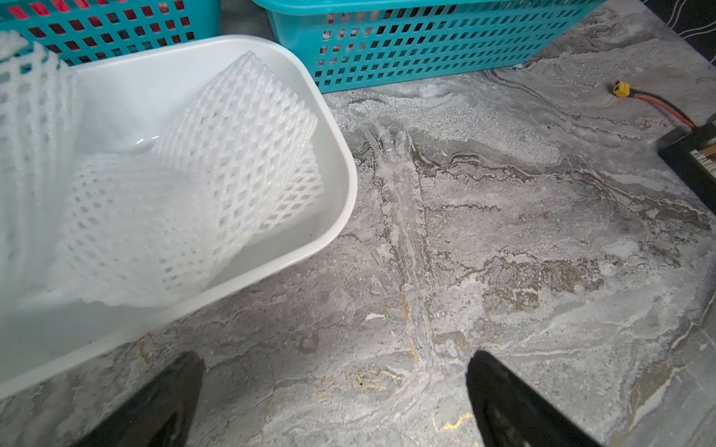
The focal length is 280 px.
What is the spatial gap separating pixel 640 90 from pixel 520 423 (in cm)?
47.0

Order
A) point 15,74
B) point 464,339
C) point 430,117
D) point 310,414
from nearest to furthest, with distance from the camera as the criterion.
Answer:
point 15,74 < point 310,414 < point 464,339 < point 430,117

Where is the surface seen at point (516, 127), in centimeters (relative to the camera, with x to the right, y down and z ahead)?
(16.7, -9.6, 30.5)

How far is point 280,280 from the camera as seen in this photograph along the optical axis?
20.4 cm

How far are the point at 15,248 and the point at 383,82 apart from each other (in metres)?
0.29

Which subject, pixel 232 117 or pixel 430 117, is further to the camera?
pixel 430 117

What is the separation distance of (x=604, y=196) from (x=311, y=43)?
311 mm

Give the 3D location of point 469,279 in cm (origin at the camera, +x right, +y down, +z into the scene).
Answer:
(9.0, 4.2, 23.5)

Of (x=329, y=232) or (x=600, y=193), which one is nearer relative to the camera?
(x=329, y=232)

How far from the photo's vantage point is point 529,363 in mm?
222

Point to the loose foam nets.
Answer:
(187, 184)

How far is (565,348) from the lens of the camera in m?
0.23

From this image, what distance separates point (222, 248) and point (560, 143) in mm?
343

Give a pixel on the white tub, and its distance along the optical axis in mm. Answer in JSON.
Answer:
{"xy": [348, 184], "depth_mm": 169}

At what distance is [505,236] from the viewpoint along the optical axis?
256mm

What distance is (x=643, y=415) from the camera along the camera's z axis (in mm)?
227

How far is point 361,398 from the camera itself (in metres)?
0.19

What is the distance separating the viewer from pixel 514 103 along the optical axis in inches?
12.45

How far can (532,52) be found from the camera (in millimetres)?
314
